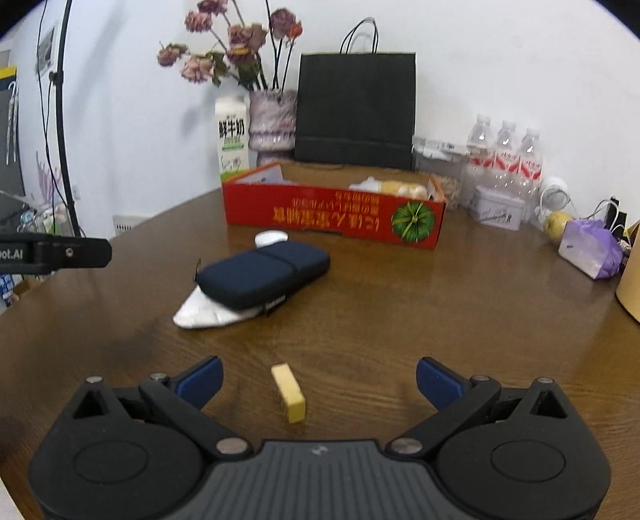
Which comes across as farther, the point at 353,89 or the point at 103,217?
the point at 103,217

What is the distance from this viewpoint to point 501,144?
20.43 inches

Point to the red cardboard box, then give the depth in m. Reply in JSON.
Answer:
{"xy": [334, 213], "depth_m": 0.399}

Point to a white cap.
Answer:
(271, 239)

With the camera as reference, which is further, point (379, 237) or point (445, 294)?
point (379, 237)

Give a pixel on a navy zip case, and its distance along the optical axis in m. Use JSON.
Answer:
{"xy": [262, 277], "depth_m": 0.250}

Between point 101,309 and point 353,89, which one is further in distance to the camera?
point 353,89

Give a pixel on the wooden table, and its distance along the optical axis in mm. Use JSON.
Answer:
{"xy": [440, 312], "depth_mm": 267}

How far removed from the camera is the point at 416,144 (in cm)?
52.5

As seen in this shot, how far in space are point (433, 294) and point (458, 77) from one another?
1.823 ft

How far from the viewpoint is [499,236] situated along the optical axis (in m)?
0.461

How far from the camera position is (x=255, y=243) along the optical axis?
393 mm

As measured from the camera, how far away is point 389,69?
1.479ft

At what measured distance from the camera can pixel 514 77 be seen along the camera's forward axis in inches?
17.07

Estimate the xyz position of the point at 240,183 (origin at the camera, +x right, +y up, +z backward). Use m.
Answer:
(-0.118, 0.154, -0.409)

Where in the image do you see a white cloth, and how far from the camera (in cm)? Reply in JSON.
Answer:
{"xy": [206, 312], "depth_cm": 24.1}

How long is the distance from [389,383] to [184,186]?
95.5 centimetres

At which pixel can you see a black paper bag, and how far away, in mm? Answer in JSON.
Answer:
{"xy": [354, 112], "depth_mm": 526}

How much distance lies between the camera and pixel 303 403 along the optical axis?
6.26 inches

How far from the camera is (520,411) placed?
0.203 ft

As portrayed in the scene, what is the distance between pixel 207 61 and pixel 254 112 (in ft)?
0.565

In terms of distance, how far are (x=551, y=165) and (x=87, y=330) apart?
2.916ft

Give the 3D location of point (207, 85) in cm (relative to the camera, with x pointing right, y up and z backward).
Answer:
(-33.7, 60.6, -68.6)
